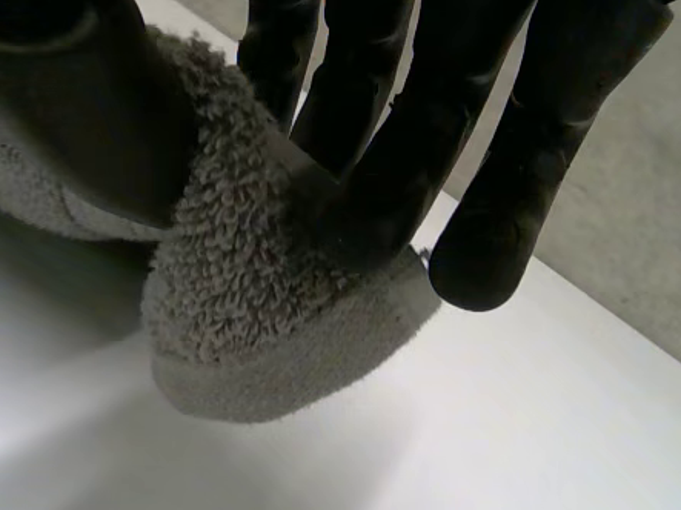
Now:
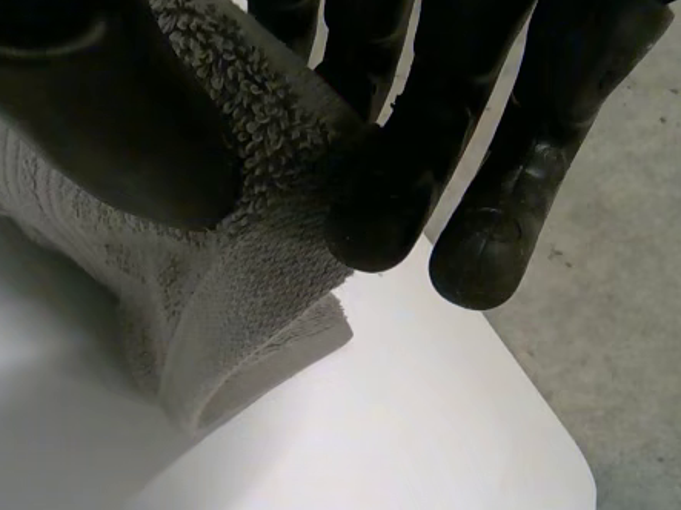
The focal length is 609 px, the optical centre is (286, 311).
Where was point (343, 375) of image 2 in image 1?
[568, 450]
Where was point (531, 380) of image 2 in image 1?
out of view
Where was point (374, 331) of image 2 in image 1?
[562, 385]
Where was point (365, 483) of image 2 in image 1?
out of view
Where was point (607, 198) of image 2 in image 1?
out of view
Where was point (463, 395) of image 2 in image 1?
[676, 430]
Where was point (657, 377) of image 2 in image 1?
out of view
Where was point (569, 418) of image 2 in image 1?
out of view
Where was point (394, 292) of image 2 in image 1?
[553, 334]
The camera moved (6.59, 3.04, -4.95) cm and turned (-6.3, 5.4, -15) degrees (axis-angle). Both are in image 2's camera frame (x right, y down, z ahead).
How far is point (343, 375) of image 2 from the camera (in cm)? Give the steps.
In image 1: (568, 450)
Lens distortion: small
With the camera's turn undone = (568, 450) rotated by (6.3, -5.4, 15) degrees = (462, 435)
Parallax in x = 462 − 343 = 119 px
Pixels from centre = 462 − 286 = 176 px
Depth = (focal length × move right − pixels from centre × move ahead) / parallax = (609 × 6.59 − 176 × (-4.95)) / 119 = (4013.31 − (-871.2)) / 119 = 4884.51 / 119 = 41.0 cm
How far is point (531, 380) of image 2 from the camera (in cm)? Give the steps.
In image 1: out of view, so can't triangulate
Estimated depth ≈ 71.1 cm
